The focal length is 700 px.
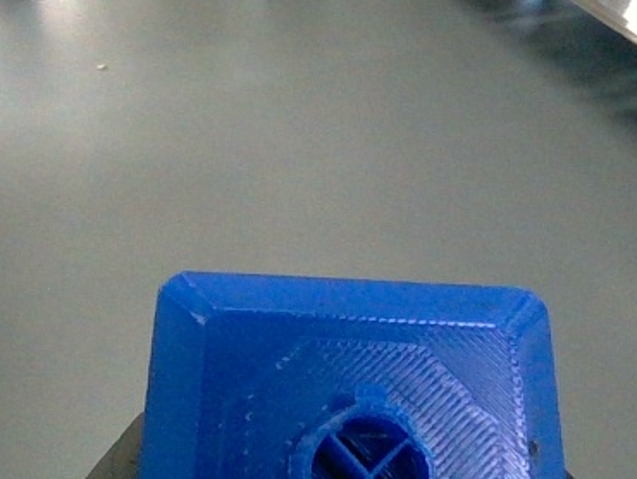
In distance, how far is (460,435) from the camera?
2.74 inches

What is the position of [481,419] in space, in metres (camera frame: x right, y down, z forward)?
(0.016, 0.018, 0.071)

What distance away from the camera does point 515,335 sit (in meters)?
0.07

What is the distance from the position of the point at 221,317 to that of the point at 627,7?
1905 millimetres

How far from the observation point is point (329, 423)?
0.07 meters

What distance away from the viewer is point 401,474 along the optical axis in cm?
6.8

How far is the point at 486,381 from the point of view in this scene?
0.07 m

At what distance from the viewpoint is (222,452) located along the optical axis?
6.5cm

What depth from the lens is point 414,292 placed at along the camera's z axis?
0.07 m

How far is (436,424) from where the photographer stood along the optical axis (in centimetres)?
6.9

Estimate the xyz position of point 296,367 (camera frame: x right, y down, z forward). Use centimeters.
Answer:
(-0.2, 1.3, 6.9)

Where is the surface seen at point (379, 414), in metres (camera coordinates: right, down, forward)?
(0.006, 0.017, 0.067)

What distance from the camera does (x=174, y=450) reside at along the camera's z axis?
6.5 cm
